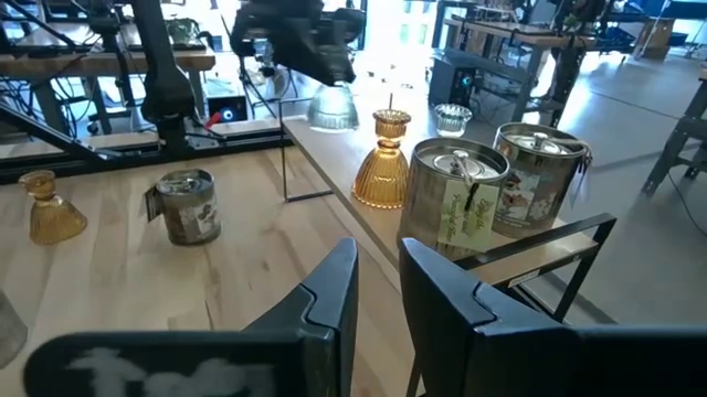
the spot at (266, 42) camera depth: 41.0 centimetres
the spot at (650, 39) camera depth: 471.9 centimetres
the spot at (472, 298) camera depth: 6.8 centimetres
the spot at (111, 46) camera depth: 149.1 centimetres
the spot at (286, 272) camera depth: 48.8 centimetres
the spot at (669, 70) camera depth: 501.5 centimetres
